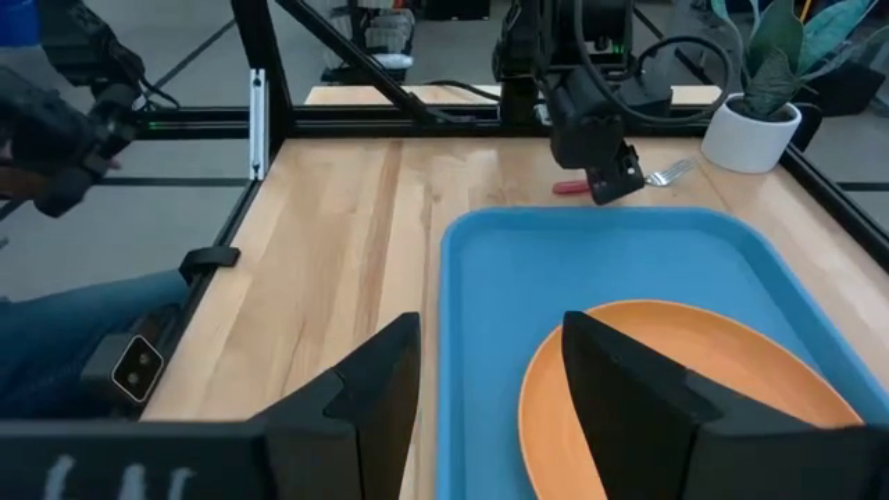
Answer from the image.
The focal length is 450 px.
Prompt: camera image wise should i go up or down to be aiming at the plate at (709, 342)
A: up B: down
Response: B

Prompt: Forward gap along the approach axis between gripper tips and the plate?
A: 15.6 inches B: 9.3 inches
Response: B

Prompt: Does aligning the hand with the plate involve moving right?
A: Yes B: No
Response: A

